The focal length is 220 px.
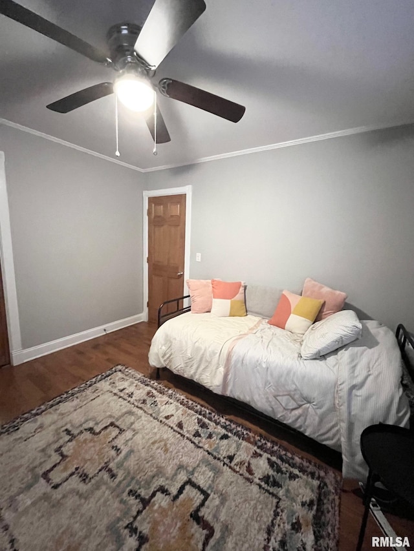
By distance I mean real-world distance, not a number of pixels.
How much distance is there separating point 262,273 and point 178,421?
1.82 meters

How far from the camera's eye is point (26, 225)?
2.43 meters

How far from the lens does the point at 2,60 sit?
1.37 meters

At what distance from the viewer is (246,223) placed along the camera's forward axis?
9.27ft

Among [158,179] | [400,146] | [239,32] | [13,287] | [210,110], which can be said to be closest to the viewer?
[239,32]

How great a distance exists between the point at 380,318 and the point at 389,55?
2024 millimetres

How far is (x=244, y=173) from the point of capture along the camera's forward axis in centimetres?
277

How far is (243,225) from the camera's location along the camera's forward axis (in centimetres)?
285

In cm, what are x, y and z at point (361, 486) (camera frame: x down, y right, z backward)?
(129, 94, -135)

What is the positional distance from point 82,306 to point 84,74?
2.53m

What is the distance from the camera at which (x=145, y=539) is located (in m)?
1.09

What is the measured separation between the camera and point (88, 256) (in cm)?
303

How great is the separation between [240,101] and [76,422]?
282cm

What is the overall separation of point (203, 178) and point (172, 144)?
25.4 inches

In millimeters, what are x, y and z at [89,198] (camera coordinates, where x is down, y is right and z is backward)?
(-1023, -1560, -2939)

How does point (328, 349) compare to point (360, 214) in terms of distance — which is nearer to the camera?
point (328, 349)

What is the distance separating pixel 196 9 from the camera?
32.5 inches

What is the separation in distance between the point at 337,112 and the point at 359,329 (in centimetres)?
175

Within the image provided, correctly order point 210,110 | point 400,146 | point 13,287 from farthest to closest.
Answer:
point 13,287
point 400,146
point 210,110

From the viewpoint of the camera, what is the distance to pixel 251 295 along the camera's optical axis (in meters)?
2.75

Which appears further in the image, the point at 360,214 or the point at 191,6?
the point at 360,214

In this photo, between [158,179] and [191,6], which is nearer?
[191,6]

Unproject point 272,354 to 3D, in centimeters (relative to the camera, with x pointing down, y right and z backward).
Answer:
(61, 50, -171)
